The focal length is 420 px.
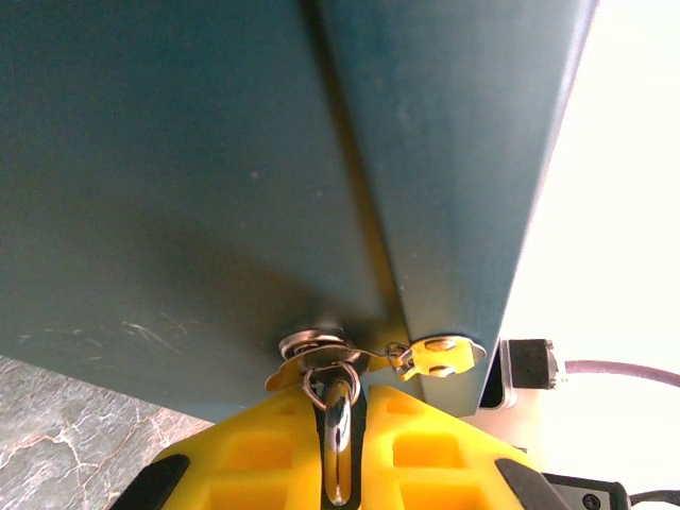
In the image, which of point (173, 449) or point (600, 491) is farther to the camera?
point (600, 491)

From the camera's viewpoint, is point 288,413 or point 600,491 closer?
point 288,413

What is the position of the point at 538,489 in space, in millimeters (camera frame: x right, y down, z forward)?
(27, 31, 55)

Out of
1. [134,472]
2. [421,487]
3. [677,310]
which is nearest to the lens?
[421,487]

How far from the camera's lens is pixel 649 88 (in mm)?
556

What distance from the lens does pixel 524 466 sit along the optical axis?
60 mm

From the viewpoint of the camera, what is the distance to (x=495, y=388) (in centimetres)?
19.4

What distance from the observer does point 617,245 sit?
559mm

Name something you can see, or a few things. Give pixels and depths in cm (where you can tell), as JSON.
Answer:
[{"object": "key", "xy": [337, 452], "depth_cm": 6.6}, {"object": "round metal lock", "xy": [311, 343]}, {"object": "blue box", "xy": [213, 158]}]

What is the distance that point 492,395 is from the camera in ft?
0.639

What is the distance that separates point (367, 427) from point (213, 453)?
2.6 centimetres

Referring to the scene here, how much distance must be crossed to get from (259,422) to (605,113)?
66.8cm

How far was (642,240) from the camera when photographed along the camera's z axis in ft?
1.815

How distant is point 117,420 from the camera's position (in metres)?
0.132

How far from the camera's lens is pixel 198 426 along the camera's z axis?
17.4cm

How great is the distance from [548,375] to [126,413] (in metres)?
0.176

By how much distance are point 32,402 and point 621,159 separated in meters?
0.677

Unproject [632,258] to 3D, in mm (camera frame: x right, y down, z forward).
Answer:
(399, 4, 554)
